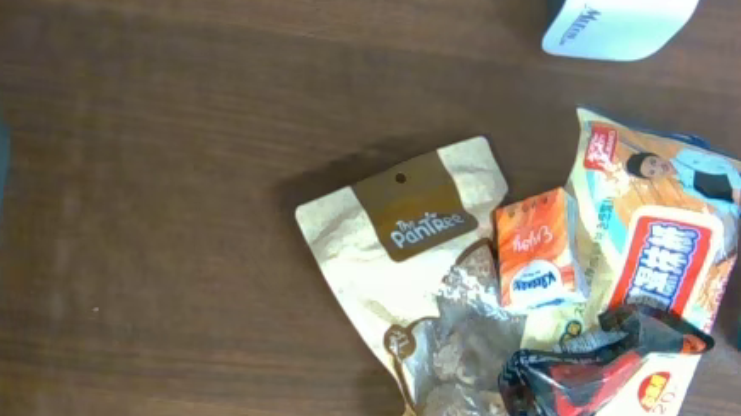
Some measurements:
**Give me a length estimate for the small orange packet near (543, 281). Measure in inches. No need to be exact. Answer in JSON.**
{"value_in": 3}

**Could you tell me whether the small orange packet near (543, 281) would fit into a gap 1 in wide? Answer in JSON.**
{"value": false}

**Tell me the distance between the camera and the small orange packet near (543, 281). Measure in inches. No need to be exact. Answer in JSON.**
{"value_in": 14}

